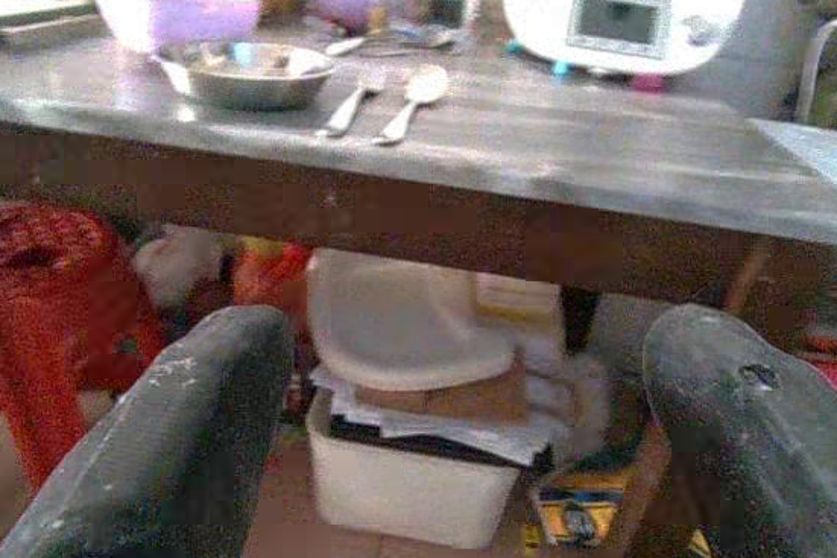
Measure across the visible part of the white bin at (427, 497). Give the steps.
Physical span: about 31.7 cm
Opposite edges: (311, 450), (497, 526)
Span in pixels = sqrt((497 - 311)^2 + (526 - 450)^2) = 201 px
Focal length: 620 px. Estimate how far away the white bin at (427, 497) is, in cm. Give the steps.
Distance = focal length * physical span / span in pixels = 620 * 31.7 / 201 = 97.8 cm
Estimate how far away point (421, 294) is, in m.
1.076
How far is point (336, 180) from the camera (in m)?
0.461
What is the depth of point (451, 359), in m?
0.943
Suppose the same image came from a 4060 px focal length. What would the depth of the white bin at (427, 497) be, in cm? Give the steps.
Distance = focal length * physical span / span in pixels = 4060 * 31.7 / 201 = 640.3 cm
